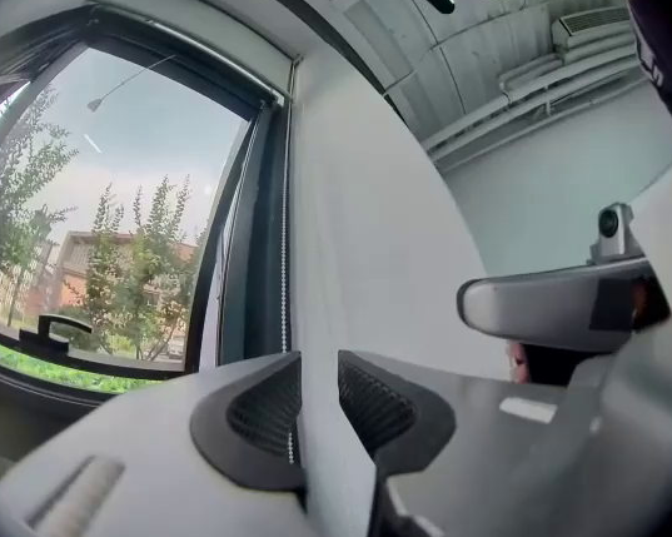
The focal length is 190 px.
Input: camera to the spot at column 292, row 413 distance pls
A rough figure will do.
Output: Around 10 cm.
Input: Calculate the distance from the spot at column 292, row 413 to the spot at column 157, row 307. A rough figure will do.
Output: Estimated: 37 cm.
Input: Which one is farther, camera-wise: the spot at column 157, row 307 or the spot at column 255, row 343?
Output: The spot at column 157, row 307, I'd say.
Input: Would you say the spot at column 451, row 129 is behind the spot at column 381, row 291, depth-wise, from the camera's view?
Output: Yep
